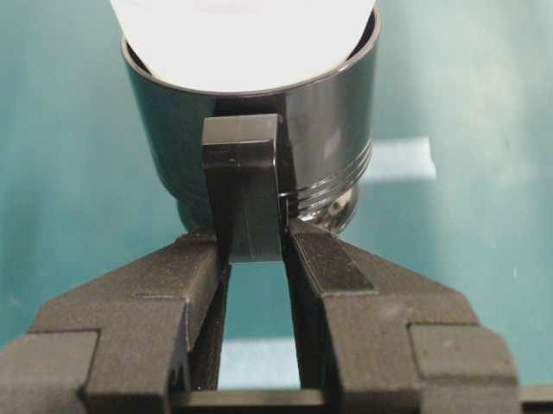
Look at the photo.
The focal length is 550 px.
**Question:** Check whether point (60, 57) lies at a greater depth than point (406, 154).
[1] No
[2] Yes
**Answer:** 2

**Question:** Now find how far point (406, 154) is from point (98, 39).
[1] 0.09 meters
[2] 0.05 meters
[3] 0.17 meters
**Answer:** 3

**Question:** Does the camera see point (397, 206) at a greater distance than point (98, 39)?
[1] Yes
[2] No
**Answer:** 2

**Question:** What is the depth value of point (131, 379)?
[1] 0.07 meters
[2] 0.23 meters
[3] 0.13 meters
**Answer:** 1

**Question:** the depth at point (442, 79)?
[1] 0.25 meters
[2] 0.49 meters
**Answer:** 1

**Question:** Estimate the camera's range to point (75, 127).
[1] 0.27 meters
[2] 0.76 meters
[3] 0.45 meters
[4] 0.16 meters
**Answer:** 1

